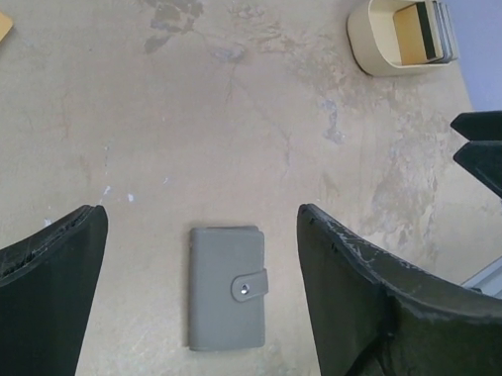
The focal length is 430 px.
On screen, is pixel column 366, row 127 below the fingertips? no
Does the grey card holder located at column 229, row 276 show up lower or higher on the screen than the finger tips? lower
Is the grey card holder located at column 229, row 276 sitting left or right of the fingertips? right
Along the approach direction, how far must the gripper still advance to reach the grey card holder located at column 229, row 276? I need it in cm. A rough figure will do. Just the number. 9
